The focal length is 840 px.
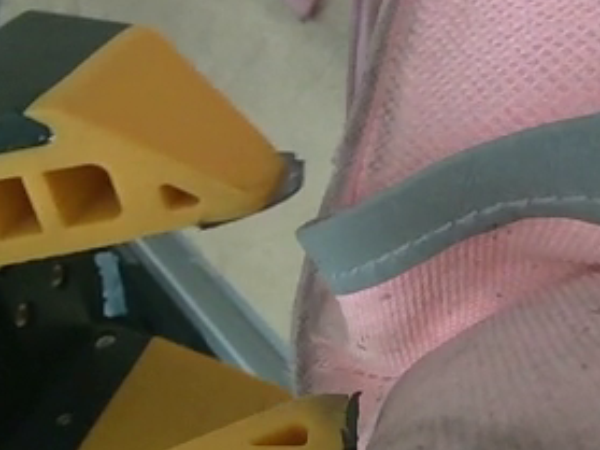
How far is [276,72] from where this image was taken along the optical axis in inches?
14.60

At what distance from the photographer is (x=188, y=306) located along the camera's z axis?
43.4 centimetres

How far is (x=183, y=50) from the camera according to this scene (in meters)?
0.434

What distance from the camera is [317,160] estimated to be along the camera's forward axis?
35.1 cm

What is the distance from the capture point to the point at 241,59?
39.1cm

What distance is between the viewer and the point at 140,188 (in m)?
0.122

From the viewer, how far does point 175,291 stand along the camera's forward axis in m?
0.442

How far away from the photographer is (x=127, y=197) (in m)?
0.122

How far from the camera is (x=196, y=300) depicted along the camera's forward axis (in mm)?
430
